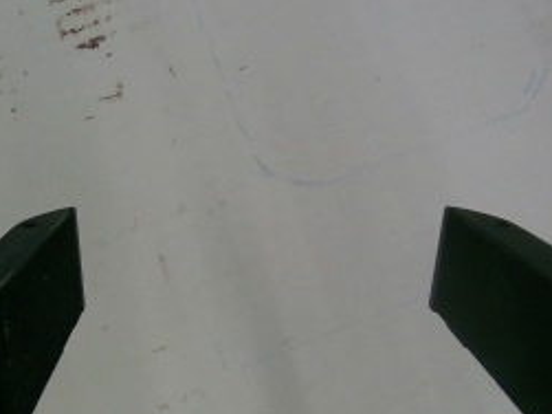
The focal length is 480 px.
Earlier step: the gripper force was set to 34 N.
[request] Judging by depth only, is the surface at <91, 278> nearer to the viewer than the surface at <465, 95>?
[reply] Yep.
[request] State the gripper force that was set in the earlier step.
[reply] The gripper force was set to 34 N.
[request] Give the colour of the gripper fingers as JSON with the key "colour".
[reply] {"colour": "black"}
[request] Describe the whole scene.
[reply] A pale, greyish-white surface fills the view, with brown specks and scuffs mostly on the left and faint blue lines towards the top and right. Two dark gripper fingers come in from the left and right edges. There is nothing between them but the bare surface.
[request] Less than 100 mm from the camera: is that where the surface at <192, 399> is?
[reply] Nope.
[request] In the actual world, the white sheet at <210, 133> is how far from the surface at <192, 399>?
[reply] 136 mm.
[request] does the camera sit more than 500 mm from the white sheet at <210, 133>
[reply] Nope.
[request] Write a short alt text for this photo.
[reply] Two dark gripper fingers frame a bare, marked, pale surface.
